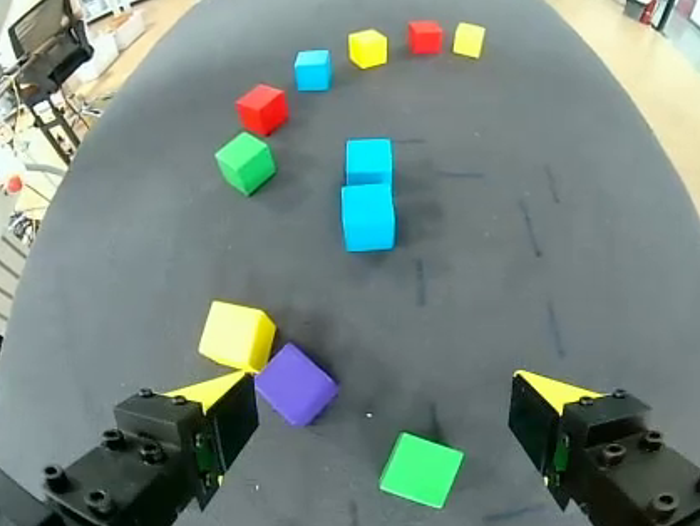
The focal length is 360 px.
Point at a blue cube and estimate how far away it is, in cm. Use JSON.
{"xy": [369, 215], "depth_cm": 20.3}
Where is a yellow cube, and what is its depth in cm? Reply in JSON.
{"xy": [369, 47], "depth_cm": 31.5}
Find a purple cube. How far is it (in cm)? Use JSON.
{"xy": [297, 389], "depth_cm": 15.3}
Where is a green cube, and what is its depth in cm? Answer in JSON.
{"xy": [421, 469], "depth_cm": 13.7}
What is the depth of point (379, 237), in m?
0.21
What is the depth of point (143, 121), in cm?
29.5
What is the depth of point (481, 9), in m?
0.44
